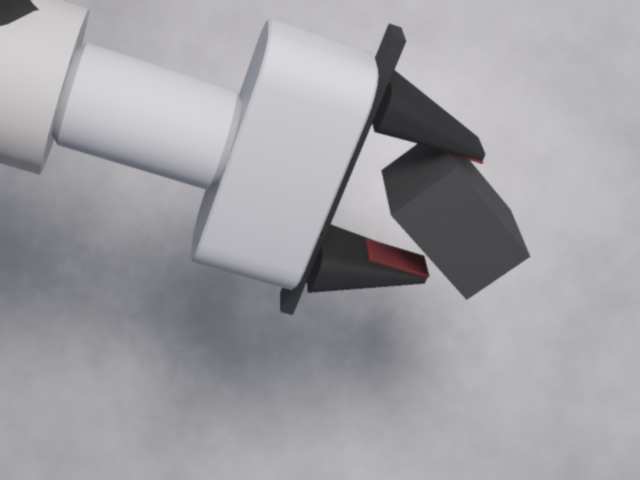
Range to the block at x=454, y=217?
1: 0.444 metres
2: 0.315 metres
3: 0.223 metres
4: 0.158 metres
1
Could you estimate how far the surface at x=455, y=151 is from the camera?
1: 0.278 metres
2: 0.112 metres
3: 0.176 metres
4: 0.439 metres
4
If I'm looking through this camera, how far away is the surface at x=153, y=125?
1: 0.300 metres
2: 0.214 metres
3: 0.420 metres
3
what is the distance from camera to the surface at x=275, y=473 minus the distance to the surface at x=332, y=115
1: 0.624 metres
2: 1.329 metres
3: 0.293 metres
3
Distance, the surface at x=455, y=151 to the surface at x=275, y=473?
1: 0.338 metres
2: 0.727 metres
1
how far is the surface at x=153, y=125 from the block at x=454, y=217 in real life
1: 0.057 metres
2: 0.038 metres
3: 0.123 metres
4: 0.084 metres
3
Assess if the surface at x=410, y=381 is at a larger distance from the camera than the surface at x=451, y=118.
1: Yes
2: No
1
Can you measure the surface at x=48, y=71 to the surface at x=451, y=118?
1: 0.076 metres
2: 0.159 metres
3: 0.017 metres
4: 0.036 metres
2
